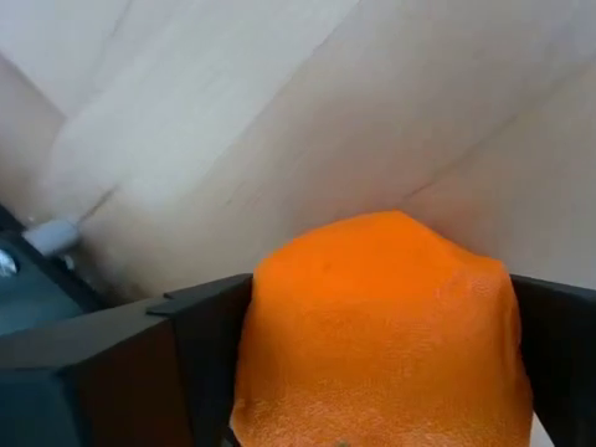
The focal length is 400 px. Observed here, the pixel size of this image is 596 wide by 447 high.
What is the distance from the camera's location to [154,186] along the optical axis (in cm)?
13.8

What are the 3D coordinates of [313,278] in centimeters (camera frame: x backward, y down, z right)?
(-9.2, 1.3, 0.4)

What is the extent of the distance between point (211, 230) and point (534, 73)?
106mm

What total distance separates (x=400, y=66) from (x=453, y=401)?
0.265 ft

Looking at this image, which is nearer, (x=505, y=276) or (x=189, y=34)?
(x=505, y=276)

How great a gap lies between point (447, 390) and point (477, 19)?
8.6cm

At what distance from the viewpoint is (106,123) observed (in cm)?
13.2

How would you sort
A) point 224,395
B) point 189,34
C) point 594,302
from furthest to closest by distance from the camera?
point 189,34, point 224,395, point 594,302

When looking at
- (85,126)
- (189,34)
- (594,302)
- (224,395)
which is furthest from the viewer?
(85,126)

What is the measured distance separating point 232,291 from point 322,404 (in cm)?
3.1

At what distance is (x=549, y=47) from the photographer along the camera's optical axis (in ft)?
0.299

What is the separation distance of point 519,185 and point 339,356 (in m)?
0.069

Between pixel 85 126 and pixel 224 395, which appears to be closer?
pixel 224 395

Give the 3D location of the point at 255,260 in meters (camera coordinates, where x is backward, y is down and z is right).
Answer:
(-0.139, 0.012, -0.014)

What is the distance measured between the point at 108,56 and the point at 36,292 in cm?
8.0

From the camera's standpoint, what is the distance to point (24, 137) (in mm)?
143

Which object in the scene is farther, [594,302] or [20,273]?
[20,273]

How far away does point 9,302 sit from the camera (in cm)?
14.5

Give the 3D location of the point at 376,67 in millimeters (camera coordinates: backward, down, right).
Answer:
(-104, -41, 21)

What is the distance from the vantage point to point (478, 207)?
112mm

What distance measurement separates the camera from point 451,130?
0.105m

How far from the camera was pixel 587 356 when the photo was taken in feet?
0.221

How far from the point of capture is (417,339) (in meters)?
0.081
